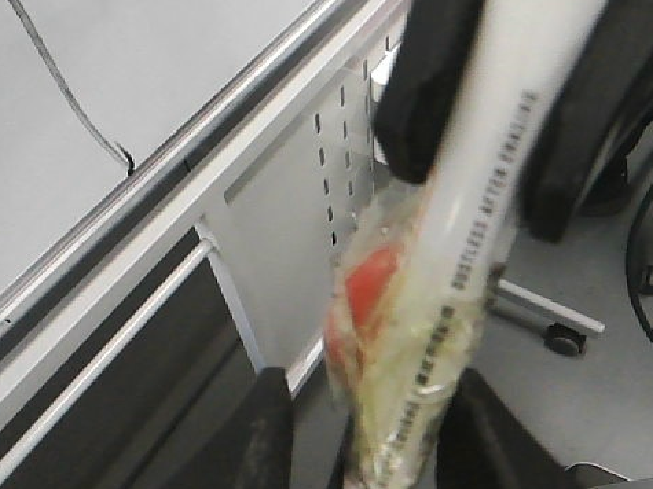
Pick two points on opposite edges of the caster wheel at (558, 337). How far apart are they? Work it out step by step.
Real size ≈ 7.3 cm
Endpoints: (545, 331), (583, 350)
Size in pixels = sqrt((583 - 545)^2 + (350 - 331)^2) = 42 px
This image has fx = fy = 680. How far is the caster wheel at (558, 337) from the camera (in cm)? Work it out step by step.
Distance from the camera = focal length * real size / size in pixels = 680 * 7.3 / 42 = 118.2 cm
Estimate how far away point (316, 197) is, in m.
0.647
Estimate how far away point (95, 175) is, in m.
0.376
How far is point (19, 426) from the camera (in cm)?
41.0
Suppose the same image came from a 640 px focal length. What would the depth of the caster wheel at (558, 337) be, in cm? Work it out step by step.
Distance from the camera = focal length * real size / size in pixels = 640 * 7.3 / 42 = 111.2 cm
